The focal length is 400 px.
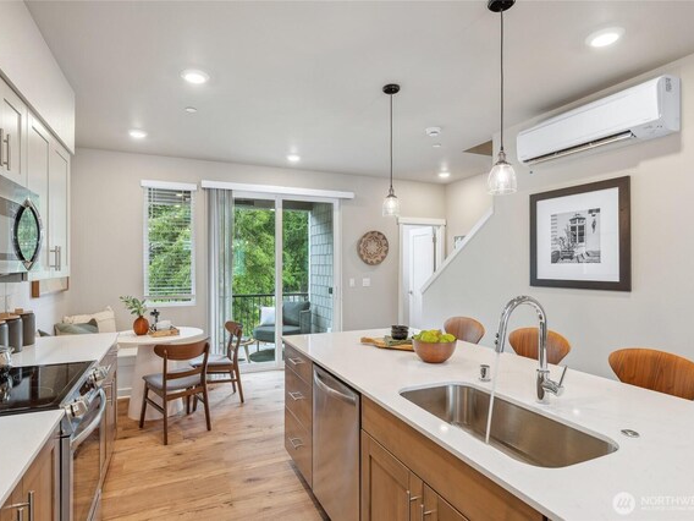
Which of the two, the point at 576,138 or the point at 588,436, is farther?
the point at 576,138

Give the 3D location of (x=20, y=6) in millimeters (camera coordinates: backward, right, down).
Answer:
(-1825, -1551, -1202)

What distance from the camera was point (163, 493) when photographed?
7.90 ft

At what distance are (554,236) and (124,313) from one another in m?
4.36

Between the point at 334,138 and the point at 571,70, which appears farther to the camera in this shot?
the point at 334,138

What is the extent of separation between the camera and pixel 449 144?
169 inches

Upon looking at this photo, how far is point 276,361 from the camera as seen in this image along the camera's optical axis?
526 cm

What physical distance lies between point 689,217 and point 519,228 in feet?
4.05

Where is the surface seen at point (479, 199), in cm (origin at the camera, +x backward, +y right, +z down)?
(-569, 187, -86)

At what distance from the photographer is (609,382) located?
5.88ft

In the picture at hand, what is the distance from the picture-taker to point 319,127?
3698 mm

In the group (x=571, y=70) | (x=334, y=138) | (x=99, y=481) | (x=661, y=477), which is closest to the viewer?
(x=661, y=477)

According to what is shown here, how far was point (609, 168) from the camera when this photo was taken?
2924 mm

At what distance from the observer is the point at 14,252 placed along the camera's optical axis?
169cm

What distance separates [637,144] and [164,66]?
317 cm

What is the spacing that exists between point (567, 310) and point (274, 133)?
300 cm

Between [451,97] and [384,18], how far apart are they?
1178 mm

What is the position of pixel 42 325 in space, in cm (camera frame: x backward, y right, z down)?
(-324, -257, 55)

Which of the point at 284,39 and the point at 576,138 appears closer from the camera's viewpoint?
the point at 284,39

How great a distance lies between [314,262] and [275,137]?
2.06 metres

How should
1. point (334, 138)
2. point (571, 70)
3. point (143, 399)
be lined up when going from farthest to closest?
point (334, 138) > point (143, 399) > point (571, 70)

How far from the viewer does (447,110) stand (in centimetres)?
334

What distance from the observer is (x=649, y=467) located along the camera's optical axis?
41.1 inches
